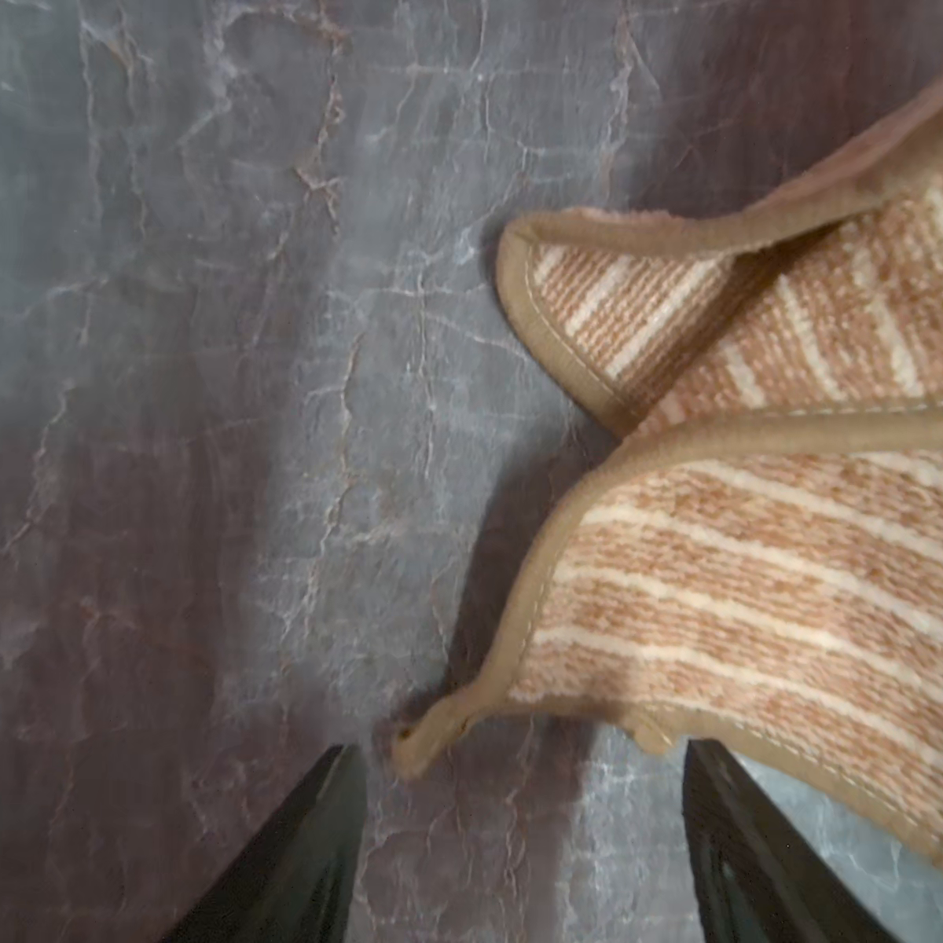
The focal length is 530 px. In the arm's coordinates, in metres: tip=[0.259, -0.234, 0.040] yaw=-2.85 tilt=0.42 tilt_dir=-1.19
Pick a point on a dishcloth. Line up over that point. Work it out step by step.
Dishcloth: pixel (919, 572)
Going straight down, the gripper lands at: (529, 710)
Offset right in the image ≈ 0.079 m
Offset up in the image ≈ 0.030 m
Image right, in the arm's axes = (cos(yaw), sin(yaw)) = (cos(-2.85), sin(-2.85)) = (-0.958, -0.287)
Image up, in the arm's axes = (-sin(yaw), cos(yaw)) = (0.287, -0.958)
Move = offset right × image right + offset up × image up = 0.079 × (-0.958, -0.287) + 0.030 × (0.287, -0.958) = (-0.067, -0.051) m
Goal = tip + move = (0.259, -0.234) + (-0.067, -0.051) = (0.192, -0.285) m
Length of the move = √((-0.067)² + (-0.051)²) = 0.084 m
Lined up to begin with (within 0.02 m)? 0.084 ≥ 0.02, so no
